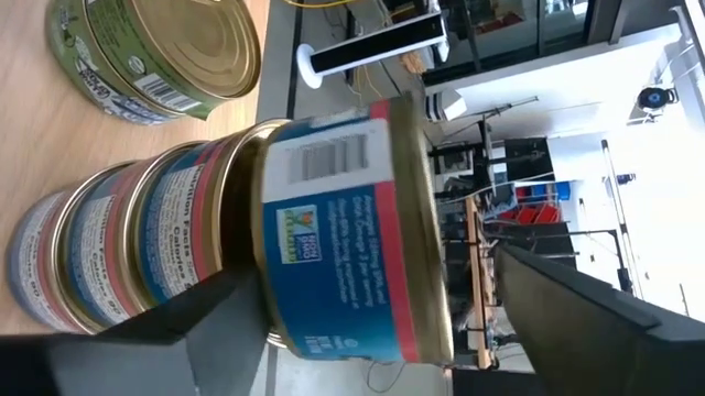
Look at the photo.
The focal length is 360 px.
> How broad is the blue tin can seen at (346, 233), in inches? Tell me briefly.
About 1.7 inches across.
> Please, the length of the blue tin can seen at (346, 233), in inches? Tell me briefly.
It comes to about 2.5 inches.
